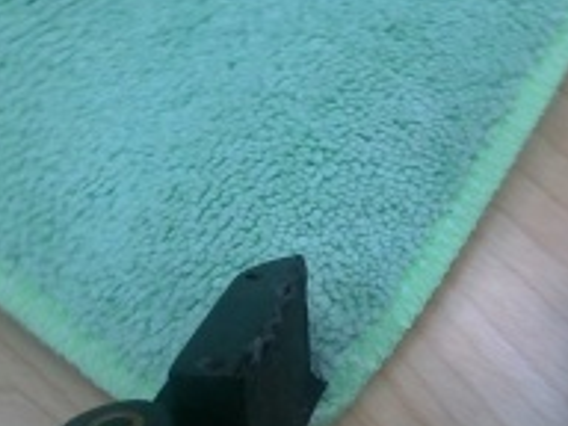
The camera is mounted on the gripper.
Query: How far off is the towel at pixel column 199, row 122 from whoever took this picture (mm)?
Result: Approximately 115mm.
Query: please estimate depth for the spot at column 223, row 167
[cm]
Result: It's roughly 10.9cm from the lens.
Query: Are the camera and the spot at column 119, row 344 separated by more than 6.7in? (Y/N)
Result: N.
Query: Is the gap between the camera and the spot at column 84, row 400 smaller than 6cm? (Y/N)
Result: N.
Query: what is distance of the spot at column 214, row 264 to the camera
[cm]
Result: Roughly 10.3cm from the viewpoint.
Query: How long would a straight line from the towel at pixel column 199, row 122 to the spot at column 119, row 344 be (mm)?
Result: Just about 39mm.
